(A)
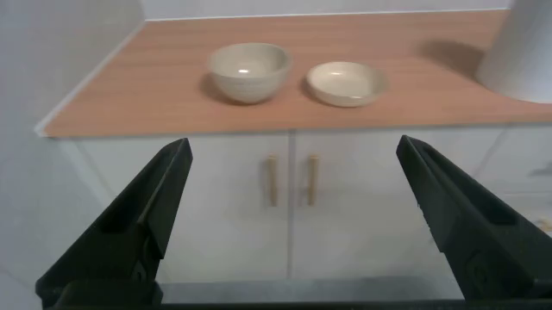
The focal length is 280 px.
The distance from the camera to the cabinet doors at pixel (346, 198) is 61.9 cm.
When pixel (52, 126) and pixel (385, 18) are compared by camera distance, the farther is pixel (385, 18).
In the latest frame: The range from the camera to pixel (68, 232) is 51.1 cm.
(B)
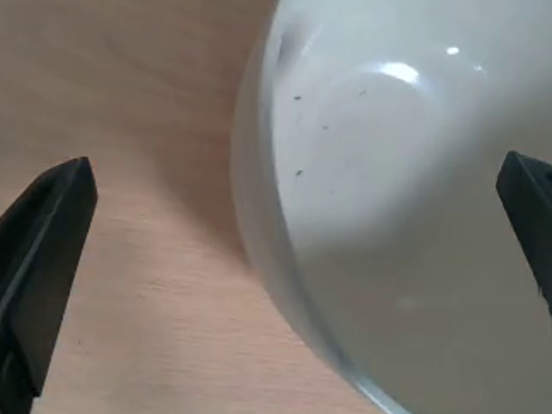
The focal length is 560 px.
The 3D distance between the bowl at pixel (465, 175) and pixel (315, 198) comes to 5.6 cm.
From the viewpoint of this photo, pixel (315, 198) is 17.8 cm away.
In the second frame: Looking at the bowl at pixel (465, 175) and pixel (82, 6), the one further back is the bowl at pixel (465, 175).
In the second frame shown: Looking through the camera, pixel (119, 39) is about 15.8 cm away.
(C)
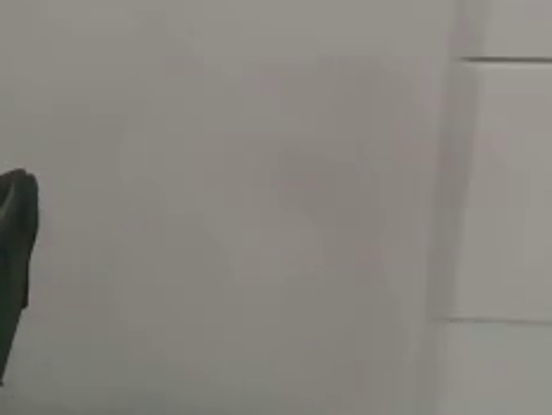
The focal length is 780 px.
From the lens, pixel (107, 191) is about 53.5 cm away.
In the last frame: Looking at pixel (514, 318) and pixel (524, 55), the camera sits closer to pixel (524, 55).
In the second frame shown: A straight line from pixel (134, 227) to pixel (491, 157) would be 12.2 cm long.
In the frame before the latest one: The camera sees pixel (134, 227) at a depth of 15.1 cm.
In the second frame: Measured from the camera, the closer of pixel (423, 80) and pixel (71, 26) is pixel (71, 26).
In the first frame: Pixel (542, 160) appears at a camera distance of 56.8 cm.
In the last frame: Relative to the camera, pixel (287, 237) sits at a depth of 54.0 cm.
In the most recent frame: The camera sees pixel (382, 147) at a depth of 48.6 cm.
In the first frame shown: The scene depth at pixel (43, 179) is 46.0 cm.
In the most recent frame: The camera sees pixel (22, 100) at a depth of 49.9 cm.
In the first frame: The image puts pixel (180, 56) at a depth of 64.1 cm.
